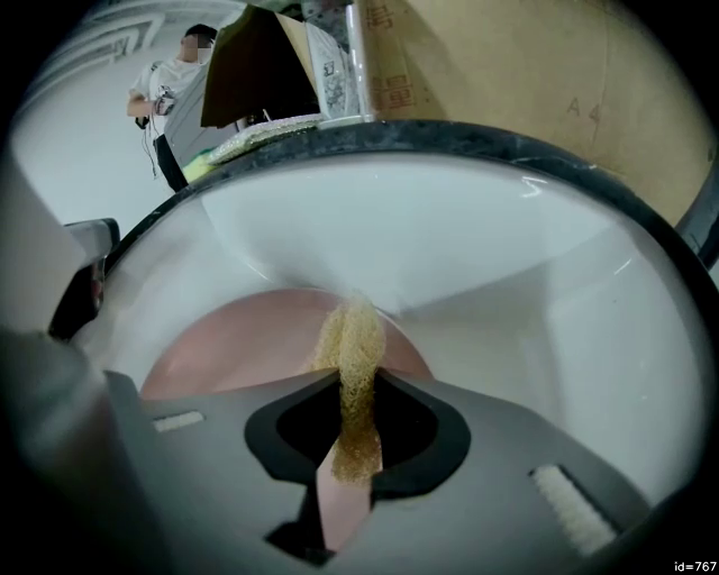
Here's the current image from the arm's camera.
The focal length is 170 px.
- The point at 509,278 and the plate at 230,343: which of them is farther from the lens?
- the plate at 230,343
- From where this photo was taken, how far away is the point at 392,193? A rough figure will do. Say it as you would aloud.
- eighty-seven millimetres
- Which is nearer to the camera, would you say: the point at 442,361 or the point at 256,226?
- the point at 442,361
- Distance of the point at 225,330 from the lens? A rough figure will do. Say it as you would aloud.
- one hundred forty-six millimetres
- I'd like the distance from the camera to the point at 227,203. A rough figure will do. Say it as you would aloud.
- one hundred forty-nine millimetres
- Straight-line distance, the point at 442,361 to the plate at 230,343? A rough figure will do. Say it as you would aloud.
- two hundred eight millimetres
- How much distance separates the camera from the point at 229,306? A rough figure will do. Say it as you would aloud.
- one hundred fifty-two millimetres
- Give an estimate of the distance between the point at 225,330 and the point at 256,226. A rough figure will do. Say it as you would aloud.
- one hundred fourteen millimetres
